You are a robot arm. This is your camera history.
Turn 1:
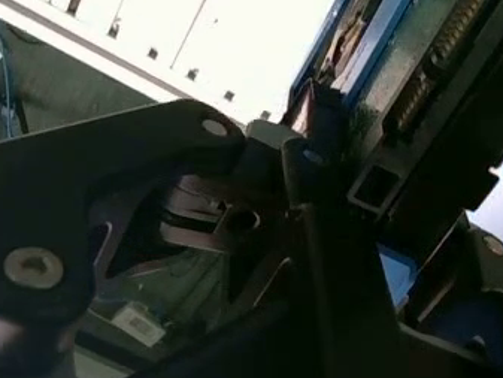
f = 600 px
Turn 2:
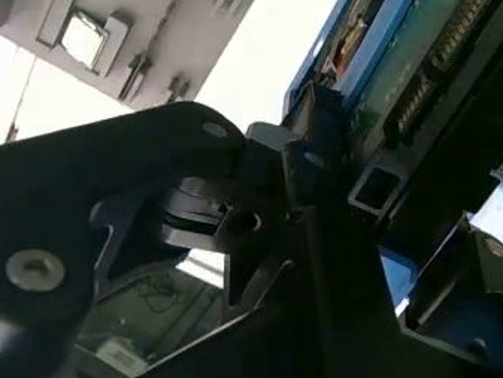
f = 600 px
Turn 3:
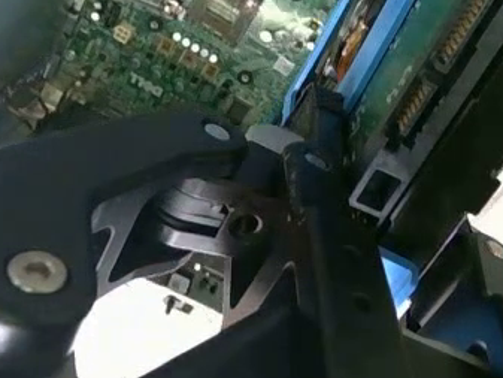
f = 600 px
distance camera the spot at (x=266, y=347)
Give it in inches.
3.0 in
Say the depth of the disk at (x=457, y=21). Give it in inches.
4.2 in
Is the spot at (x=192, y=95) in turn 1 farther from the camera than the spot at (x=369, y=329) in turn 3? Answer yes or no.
yes
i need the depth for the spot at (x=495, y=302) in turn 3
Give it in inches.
3.8 in
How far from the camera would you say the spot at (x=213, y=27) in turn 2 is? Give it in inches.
19.4 in
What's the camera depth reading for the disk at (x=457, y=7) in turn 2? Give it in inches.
4.1 in
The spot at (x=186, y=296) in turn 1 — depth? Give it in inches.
73.2 in
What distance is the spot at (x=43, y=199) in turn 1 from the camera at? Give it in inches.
3.2 in
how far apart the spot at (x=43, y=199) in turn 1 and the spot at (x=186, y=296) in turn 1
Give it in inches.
71.5 in
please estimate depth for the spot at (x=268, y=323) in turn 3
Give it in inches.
3.2 in
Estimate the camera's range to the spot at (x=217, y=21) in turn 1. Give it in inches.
21.5 in
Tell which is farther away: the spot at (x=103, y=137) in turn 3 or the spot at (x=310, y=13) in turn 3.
the spot at (x=310, y=13) in turn 3
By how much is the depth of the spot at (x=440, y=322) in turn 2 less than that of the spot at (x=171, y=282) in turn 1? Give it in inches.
67.8 in
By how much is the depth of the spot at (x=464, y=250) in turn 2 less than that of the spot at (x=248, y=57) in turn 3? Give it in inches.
12.7 in
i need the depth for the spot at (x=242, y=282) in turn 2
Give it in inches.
4.3 in
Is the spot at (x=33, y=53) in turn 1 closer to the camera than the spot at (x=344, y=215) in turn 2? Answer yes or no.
no
